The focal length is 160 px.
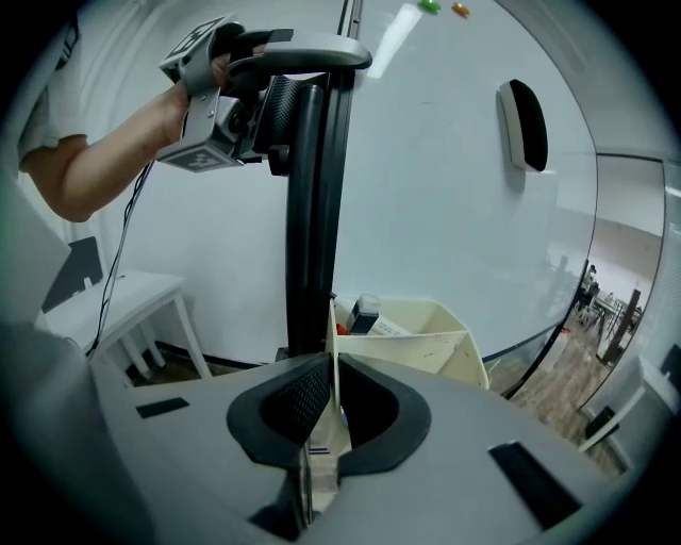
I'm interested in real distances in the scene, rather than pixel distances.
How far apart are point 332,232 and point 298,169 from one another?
0.052m

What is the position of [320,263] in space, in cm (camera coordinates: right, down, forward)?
(-1.4, -0.6, 11.5)

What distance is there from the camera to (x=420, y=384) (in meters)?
0.062

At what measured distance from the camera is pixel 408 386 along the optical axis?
0.061 metres

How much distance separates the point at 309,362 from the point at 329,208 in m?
0.102

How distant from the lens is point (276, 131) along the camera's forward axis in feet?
0.368

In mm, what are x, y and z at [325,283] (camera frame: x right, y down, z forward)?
(-11, 9, 119)

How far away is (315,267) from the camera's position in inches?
4.57

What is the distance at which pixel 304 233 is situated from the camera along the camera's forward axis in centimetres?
11.0

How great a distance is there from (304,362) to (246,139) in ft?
0.623

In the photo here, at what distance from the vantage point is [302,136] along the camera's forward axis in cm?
9.6

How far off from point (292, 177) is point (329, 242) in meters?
0.055

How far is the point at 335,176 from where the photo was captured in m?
0.105

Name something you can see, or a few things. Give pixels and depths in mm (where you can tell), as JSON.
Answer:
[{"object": "black post", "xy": [309, 213], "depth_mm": 108}, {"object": "tray", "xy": [427, 330]}]

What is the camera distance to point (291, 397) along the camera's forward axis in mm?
64
